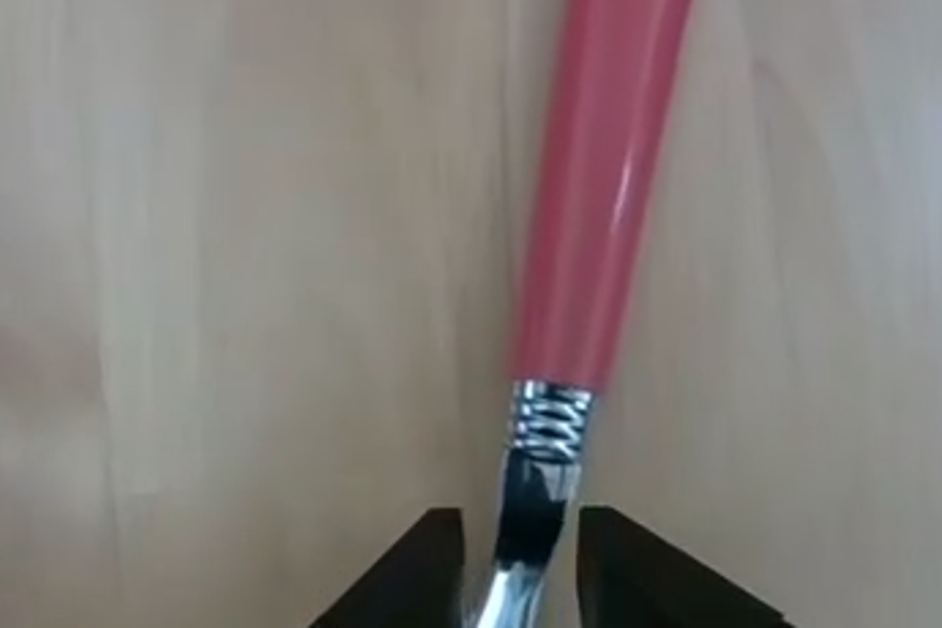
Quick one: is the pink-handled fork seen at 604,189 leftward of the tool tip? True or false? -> False.
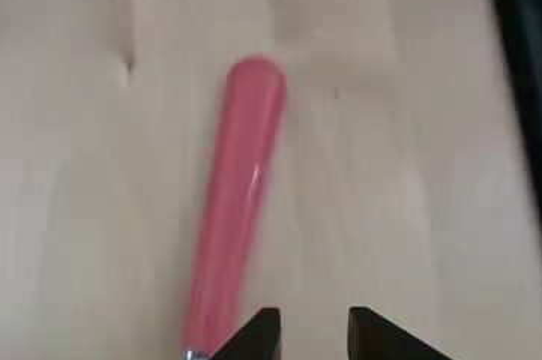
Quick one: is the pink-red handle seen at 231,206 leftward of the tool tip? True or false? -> True.
